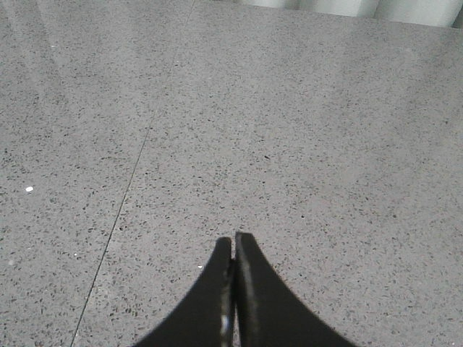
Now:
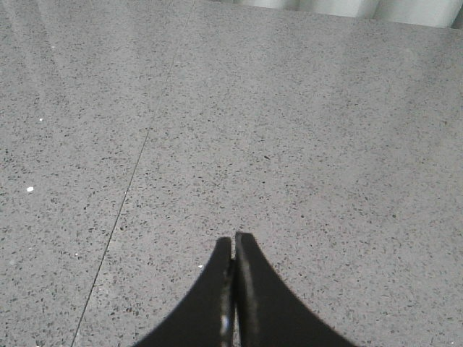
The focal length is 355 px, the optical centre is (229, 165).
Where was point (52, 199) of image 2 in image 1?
[51, 199]
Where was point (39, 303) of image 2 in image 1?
[38, 304]
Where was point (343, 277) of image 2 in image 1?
[343, 277]
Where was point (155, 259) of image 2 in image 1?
[155, 259]
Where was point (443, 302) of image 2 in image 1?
[444, 303]
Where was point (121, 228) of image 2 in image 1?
[121, 229]
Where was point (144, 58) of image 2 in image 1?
[144, 57]
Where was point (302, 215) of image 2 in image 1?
[302, 215]
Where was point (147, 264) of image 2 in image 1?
[146, 265]
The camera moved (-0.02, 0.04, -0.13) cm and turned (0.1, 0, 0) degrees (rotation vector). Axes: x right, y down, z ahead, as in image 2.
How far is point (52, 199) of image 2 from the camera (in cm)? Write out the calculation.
Match in image 1: (51, 199)
Lens distortion: small
Without the rotation = (51, 199) rotated by (-0.1, 0, 0) degrees = (51, 200)
Shift in x = 51 - 52 = -1 px, too small to triangulate
Estimated depth ≈ 30.0 cm
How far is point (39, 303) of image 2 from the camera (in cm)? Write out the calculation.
Match in image 1: (38, 304)
Lens distortion: small
Without the rotation = (38, 304) rotated by (-0.1, 0, 0) degrees = (38, 305)
Shift in y = 305 - 303 = 2 px, too small to triangulate
Estimated depth ≈ 24.2 cm
